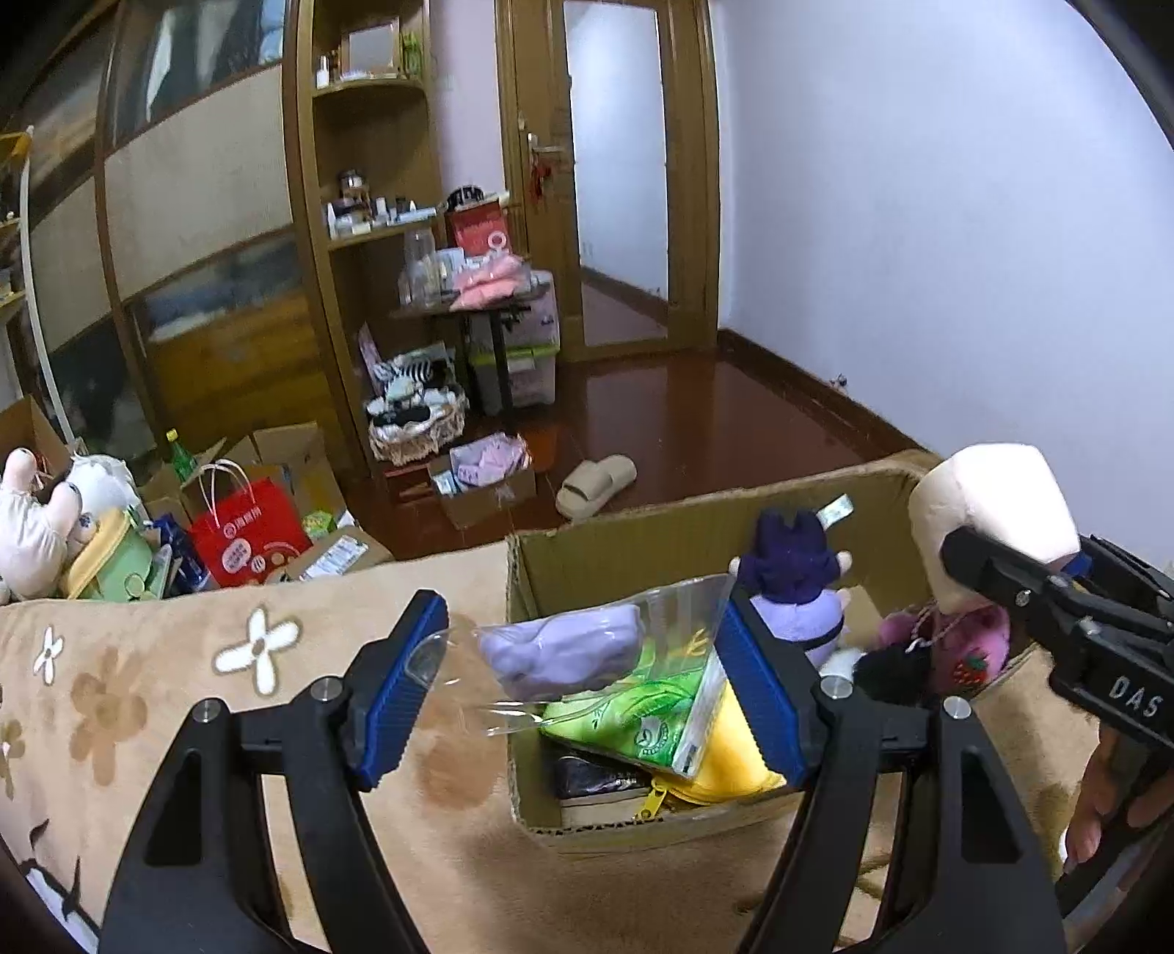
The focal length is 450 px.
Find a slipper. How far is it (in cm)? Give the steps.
Location: (595, 485)
Endpoints: (578, 465), (608, 501)
Size in pixels = √((608 − 578)² + (501 − 465)²) = 47 px
Physical size ≈ 11.3 cm
Distance = focal length × physical size ÷ size in pixels = 450 × 11.3 ÷ 47 = 108.2 cm
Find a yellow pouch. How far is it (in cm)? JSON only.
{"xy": [723, 764], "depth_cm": 16.7}
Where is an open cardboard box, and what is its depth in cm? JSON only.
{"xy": [646, 536], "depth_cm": 22.9}
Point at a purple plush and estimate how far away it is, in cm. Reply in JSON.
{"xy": [793, 588], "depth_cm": 21.3}
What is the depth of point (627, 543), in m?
0.229
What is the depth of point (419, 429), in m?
1.085
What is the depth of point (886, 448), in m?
1.217
